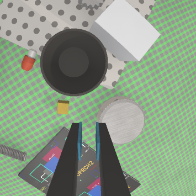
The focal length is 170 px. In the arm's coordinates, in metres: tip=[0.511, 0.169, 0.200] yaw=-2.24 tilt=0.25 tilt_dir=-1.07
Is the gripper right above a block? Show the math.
Block: at (63, 107)
Where the gripper would land: (78, 85)
Error right in the picture ≈ -0.026 m
Error up in the picture ≈ -0.035 m
Picture right, in the arm's axes = (cos(yaw), sin(yaw)) = (cos(-2.24), sin(-2.24)) = (-0.620, -0.784)
Picture up, in the arm's axes = (-sin(yaw), cos(yaw)) = (0.784, -0.620)
Move = error right * picture right + error up * picture up = -0.026 * (-0.620, -0.784) + (-0.035) * (0.784, -0.620) = (-0.011, 0.042) m
Goal = tip + move = (0.511, 0.169) + (-0.011, 0.042) = (0.500, 0.211) m
Distance to move = sqrt((-0.011)^2 + 0.042^2) = 0.043 m
Lined up (within 0.02 m)? 0.043 >= 0.02, so no
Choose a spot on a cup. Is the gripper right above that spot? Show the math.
Cup: at (74, 62)
Where the gripper would land: (78, 85)
Error right in the picture ≈ -0.007 m
Error up in the picture ≈ 0.040 m
Picture right, in the arm's axes = (cos(yaw), sin(yaw)) = (cos(-2.24), sin(-2.24)) = (-0.620, -0.784)
Picture up, in the arm's axes = (-sin(yaw), cos(yaw)) = (0.784, -0.620)
Move = error right * picture right + error up * picture up = -0.007 * (-0.620, -0.784) + 0.040 * (0.784, -0.620) = (0.036, -0.019) m
Goal = tip + move = (0.511, 0.169) + (0.036, -0.019) = (0.547, 0.150) m
Distance to move = sqrt(0.036^2 + (-0.019)^2) = 0.041 m
Lined up (within 0.02 m)? 0.041 >= 0.02, so no
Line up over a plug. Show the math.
Plug: at (28, 60)
Where the gripper would land: (78, 85)
Error right in the picture ≈ -0.082 m
Error up in the picture ≈ 0.044 m
Picture right, in the arm's axes = (cos(yaw), sin(yaw)) = (cos(-2.24), sin(-2.24)) = (-0.620, -0.784)
Picture up, in the arm's axes = (-sin(yaw), cos(yaw)) = (0.784, -0.620)
Move = error right * picture right + error up * picture up = -0.082 * (-0.620, -0.784) + 0.044 * (0.784, -0.620) = (0.085, 0.037) m
Goal = tip + move = (0.511, 0.169) + (0.085, 0.037) = (0.596, 0.206) m
Distance to move = sqrt(0.085^2 + 0.037^2) = 0.093 m
Already lined up (within 0.02 m)? 0.093 >= 0.02, so no
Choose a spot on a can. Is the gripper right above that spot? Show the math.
Can: at (122, 119)
Where the gripper would land: (78, 85)
Error right in the picture ≈ 0.072 m
Error up in the picture ≈ -0.054 m
Picture right, in the arm's axes = (cos(yaw), sin(yaw)) = (cos(-2.24), sin(-2.24)) = (-0.620, -0.784)
Picture up, in the arm's axes = (-sin(yaw), cos(yaw)) = (0.784, -0.620)
Move = error right * picture right + error up * picture up = 0.072 * (-0.620, -0.784) + (-0.054) * (0.784, -0.620) = (-0.087, -0.023) m
Goal = tip + move = (0.511, 0.169) + (-0.087, -0.023) = (0.424, 0.146) m
Distance to move = sqrt((-0.087)^2 + (-0.023)^2) = 0.090 m
Lined up (within 0.02 m)? 0.090 >= 0.02, so no
